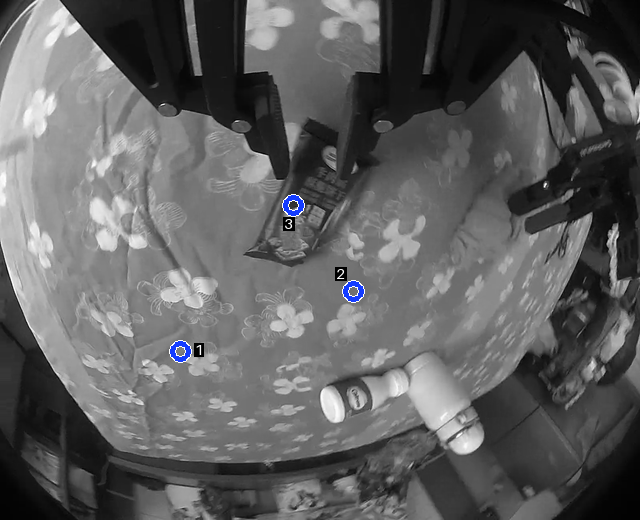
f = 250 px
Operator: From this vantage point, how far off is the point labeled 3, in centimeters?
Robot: In camera coordinates, the point labeled 3 has a depth of 13.9 centimeters.
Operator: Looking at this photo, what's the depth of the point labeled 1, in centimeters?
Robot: The estimated depth of the point labeled 1 from the camera is 18.3 centimeters.
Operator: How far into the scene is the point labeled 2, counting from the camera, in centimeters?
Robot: The image puts the point labeled 2 at a depth of 20.4 centimeters.
